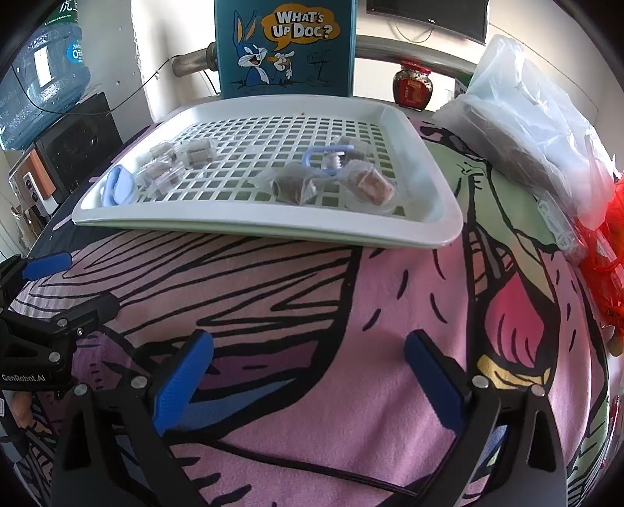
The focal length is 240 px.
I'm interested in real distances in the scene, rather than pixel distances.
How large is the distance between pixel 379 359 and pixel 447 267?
0.079m

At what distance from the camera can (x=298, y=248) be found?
15.1 cm

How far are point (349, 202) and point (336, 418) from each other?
0.409 feet

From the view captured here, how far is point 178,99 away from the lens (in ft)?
1.424

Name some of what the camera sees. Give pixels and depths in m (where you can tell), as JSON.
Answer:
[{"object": "red bag", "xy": [608, 250]}, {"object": "large blue clip", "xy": [117, 187], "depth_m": 0.148}, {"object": "red jar", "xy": [413, 88], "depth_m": 0.335}, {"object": "small blue clip", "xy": [328, 156], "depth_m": 0.160}, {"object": "white slotted tray", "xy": [429, 226], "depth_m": 0.114}, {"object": "clear plastic bag", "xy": [534, 129]}]

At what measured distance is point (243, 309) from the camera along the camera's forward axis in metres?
0.125

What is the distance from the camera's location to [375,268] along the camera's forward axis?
0.461 ft

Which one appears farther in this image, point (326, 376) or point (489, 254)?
point (489, 254)

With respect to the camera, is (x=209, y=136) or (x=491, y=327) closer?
(x=491, y=327)

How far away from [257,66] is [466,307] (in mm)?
485

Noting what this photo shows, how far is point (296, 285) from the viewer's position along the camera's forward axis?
0.441ft

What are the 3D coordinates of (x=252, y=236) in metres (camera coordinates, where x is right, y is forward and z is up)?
(-0.038, 0.156, 0.018)

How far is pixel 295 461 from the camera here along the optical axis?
78 mm

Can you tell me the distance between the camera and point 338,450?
0.081 meters

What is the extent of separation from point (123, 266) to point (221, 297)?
93mm

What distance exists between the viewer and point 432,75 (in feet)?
1.096

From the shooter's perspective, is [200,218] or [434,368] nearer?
[434,368]

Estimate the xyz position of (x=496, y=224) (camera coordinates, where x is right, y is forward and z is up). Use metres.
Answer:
(0.169, 0.166, 0.035)
